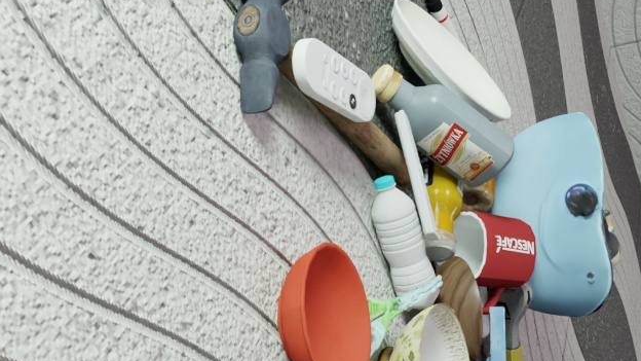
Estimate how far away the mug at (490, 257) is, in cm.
109.2
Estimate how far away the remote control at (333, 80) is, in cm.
78.7
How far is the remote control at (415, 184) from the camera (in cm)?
93.0
